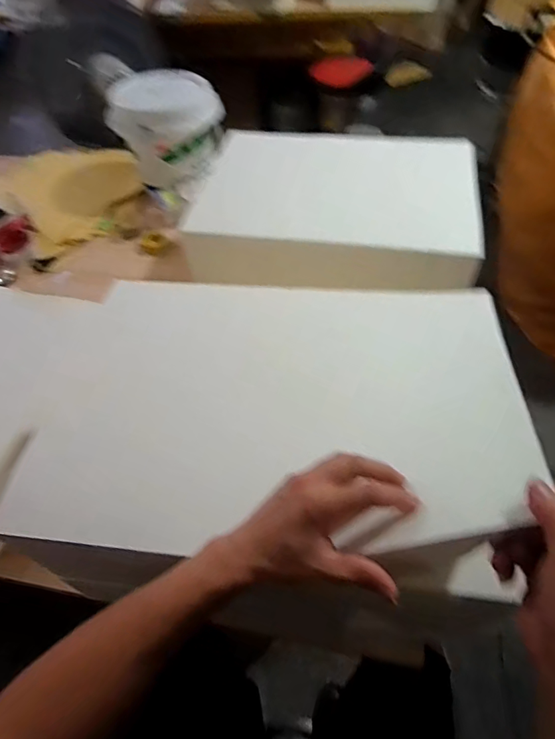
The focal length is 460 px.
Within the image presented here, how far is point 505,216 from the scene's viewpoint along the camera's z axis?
1.809 m

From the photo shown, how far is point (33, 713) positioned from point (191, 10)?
2.896m

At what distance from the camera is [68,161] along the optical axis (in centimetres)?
142.1

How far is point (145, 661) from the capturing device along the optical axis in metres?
0.377

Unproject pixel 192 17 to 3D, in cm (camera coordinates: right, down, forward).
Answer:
(-43.1, -179.4, 233.6)

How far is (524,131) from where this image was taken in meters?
1.615

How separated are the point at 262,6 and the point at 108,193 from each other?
147.1 centimetres

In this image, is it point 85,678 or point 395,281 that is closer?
point 85,678

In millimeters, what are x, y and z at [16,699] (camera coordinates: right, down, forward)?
(-199, 251, 349)

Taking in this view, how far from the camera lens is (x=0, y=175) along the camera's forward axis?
51.62 inches

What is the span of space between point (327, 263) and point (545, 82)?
1146mm

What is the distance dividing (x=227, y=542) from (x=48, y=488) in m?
0.391

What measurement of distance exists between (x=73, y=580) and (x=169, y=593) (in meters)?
0.307

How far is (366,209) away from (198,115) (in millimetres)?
518

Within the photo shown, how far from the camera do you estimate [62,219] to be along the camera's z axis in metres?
1.468

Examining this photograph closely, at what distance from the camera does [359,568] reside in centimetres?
35.6

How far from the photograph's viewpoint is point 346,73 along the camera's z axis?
211.4 cm

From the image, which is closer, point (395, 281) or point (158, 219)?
point (395, 281)

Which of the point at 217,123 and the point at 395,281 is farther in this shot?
the point at 217,123

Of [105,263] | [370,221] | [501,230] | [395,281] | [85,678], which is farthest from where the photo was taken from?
[501,230]

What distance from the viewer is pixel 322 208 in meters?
1.002

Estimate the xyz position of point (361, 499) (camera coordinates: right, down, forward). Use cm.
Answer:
(6.7, 10.5, 36.8)

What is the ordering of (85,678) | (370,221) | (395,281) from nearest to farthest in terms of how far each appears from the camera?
(85,678), (395,281), (370,221)
